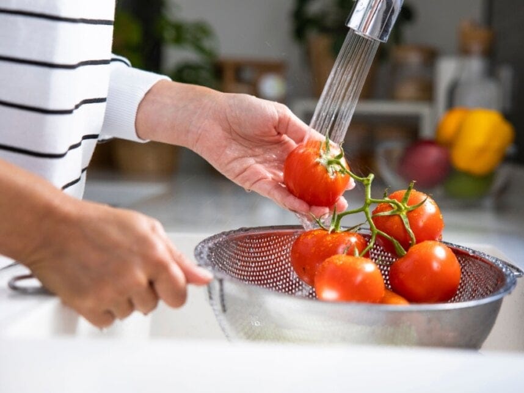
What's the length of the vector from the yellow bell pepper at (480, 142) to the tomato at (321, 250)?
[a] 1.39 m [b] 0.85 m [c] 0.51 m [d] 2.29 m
[b] 0.85 m
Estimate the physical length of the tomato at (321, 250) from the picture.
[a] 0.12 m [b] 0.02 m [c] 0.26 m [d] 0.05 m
[d] 0.05 m
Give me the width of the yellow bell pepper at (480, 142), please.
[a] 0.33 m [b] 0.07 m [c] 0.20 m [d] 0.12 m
[b] 0.07 m
